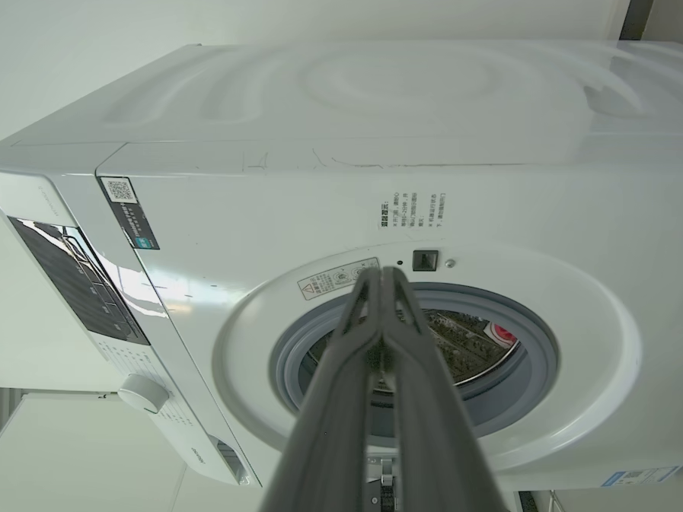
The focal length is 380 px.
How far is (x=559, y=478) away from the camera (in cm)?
57.0

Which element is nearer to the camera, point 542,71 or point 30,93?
point 542,71

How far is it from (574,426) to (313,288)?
423 mm

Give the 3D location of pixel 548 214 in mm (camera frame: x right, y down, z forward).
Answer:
(155, -32, 268)

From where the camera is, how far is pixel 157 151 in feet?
0.983

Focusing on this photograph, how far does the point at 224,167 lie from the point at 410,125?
15.5cm

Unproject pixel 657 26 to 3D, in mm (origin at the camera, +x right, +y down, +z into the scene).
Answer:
(593, -435, 632)

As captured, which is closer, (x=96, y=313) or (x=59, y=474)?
(x=96, y=313)

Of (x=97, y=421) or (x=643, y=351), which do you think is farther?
(x=97, y=421)

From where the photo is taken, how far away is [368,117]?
0.337 m

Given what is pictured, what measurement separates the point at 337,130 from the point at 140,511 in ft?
4.319

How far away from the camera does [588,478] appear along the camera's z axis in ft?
1.886

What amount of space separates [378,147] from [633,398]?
43.1 cm

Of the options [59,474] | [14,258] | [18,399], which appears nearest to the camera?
[14,258]

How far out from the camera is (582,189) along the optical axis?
0.253 meters

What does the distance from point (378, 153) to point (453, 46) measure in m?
0.466

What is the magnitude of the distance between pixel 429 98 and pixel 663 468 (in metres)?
0.693

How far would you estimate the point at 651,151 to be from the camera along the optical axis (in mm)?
253

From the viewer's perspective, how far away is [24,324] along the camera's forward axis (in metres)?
1.285

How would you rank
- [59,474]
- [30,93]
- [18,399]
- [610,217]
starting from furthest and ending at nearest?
[18,399], [59,474], [30,93], [610,217]

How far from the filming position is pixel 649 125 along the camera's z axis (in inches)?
11.51

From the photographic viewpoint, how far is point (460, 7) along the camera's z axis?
68.0 cm

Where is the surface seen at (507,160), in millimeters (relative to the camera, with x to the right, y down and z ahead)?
(116, -68, 254)
